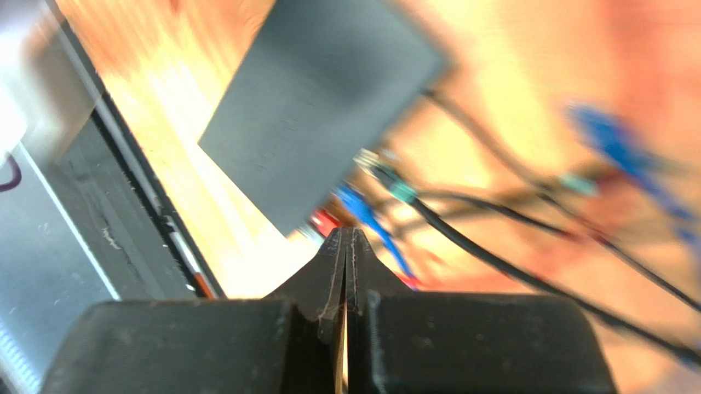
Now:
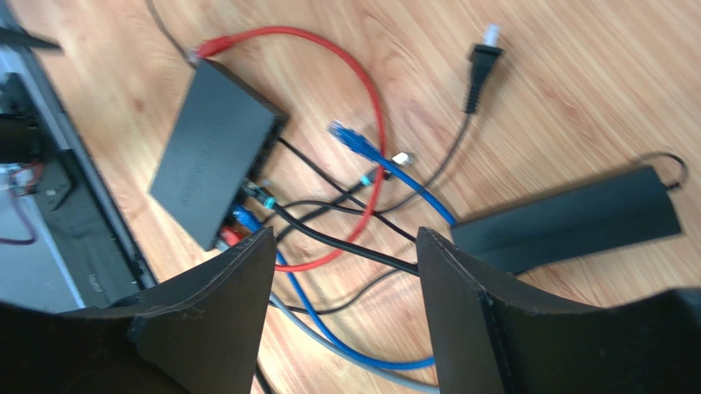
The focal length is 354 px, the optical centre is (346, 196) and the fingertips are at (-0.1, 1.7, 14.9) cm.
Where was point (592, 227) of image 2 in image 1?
out of view
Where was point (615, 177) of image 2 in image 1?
out of view
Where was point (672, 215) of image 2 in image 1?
out of view
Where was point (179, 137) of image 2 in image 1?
[256, 68]
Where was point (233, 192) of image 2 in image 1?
[342, 166]
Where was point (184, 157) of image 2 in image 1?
[264, 103]
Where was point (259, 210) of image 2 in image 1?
[372, 192]
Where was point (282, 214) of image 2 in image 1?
[420, 209]
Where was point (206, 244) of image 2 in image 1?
[286, 227]
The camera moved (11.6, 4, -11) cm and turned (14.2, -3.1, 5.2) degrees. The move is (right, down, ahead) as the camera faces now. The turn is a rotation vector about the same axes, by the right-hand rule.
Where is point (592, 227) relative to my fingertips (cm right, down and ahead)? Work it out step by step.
Match in image 1: out of view, so can't triangulate
Depth by eye ≈ 20.9 cm
Right of the camera ≈ 14.7 cm
Down from the camera ≈ 1.9 cm
From the fingertips = (right, down, depth) - fingertips = (14.7, 1.9, 20.9) - (-0.1, 1.7, 14.9) = (14.8, 0.2, 6.0) cm
Between the fingers? no
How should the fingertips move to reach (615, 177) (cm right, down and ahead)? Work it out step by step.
Match in image 1: out of view, so can't triangulate
Depth by eye ≈ 20.4 cm
Right of the camera ≈ 15.7 cm
Down from the camera ≈ -1.1 cm
From the fingertips = (right, down, depth) - fingertips = (15.7, -1.1, 20.4) - (-0.1, 1.7, 14.9) = (15.8, -2.8, 5.5) cm
Between the fingers? no
